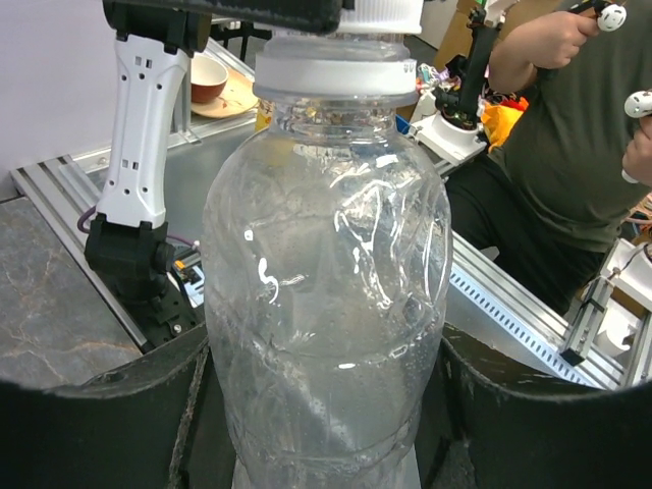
distant one of the spot at (462, 373), the spot at (626, 75):
the spot at (626, 75)
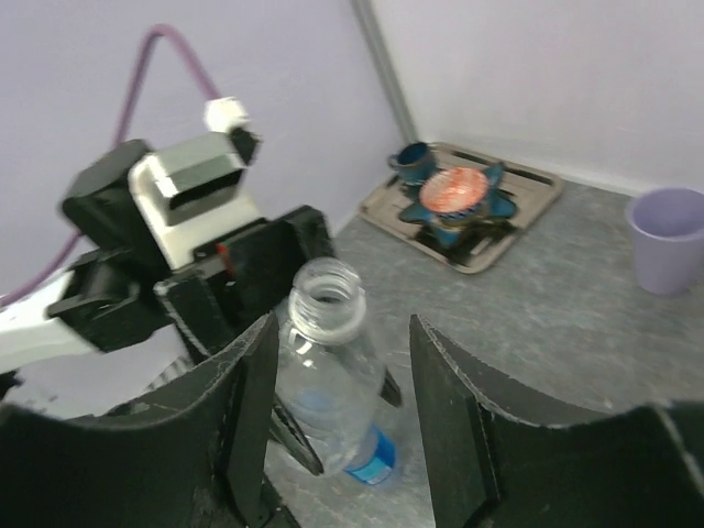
distant one of the spot at (204, 327), the spot at (545, 153):
the spot at (545, 153)
